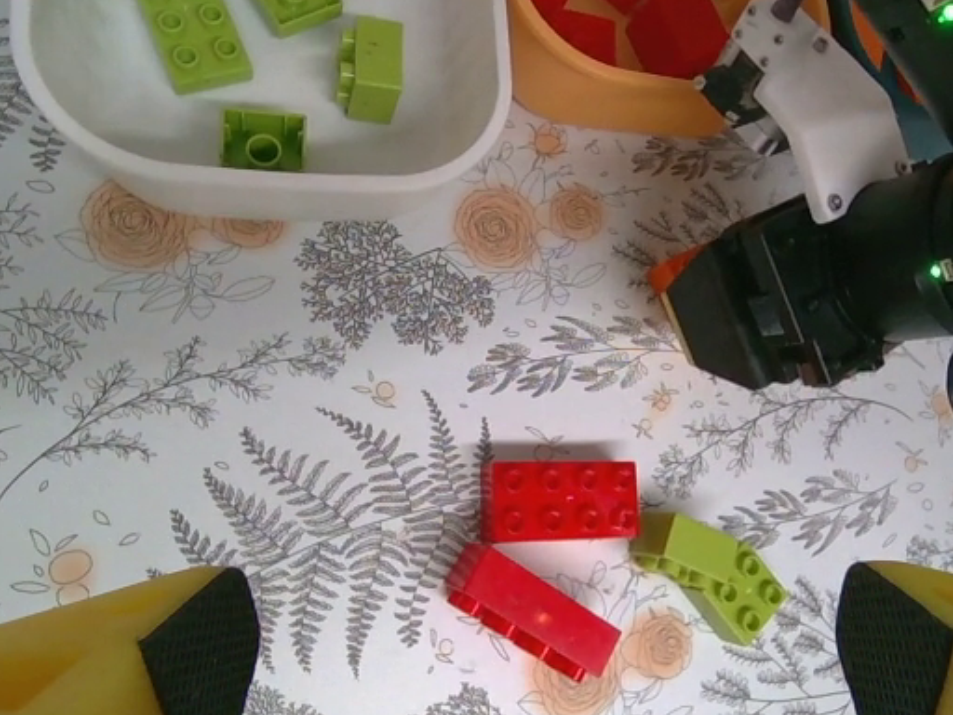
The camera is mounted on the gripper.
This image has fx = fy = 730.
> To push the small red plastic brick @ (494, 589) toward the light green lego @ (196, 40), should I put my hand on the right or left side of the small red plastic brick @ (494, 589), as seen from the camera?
right
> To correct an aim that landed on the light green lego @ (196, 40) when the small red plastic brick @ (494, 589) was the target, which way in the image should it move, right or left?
right
